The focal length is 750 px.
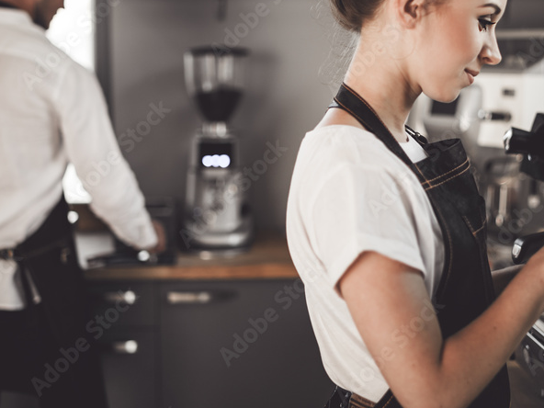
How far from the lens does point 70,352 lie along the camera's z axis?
2055mm

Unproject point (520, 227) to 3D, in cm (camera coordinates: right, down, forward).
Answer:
(82, 8, 242)

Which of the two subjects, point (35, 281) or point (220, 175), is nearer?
point (35, 281)

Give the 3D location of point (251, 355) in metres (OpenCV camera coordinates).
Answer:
(-0.06, 0.48, 2.42)

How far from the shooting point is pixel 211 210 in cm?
253

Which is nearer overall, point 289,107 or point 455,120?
point 455,120

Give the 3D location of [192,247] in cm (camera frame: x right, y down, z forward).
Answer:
(-27, 15, 254)

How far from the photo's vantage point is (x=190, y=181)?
259 cm

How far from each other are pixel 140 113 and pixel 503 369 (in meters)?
2.15

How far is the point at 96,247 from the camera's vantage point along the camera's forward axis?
2675 mm

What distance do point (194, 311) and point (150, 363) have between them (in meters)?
0.22

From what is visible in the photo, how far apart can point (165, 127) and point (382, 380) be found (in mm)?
2145

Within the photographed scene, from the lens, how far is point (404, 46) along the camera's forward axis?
0.91 meters

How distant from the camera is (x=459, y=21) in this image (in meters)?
0.86

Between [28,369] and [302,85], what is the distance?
1.47m

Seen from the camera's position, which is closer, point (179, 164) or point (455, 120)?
point (455, 120)

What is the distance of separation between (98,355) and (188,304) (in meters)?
0.31

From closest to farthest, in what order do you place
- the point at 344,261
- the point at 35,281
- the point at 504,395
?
the point at 344,261 < the point at 504,395 < the point at 35,281

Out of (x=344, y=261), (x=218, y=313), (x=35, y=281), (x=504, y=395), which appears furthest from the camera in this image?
(x=218, y=313)

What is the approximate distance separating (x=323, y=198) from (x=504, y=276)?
42 cm

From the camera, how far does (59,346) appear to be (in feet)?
6.68

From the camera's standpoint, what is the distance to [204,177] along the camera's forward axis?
2549 mm

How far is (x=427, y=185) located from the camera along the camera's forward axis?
0.91 m
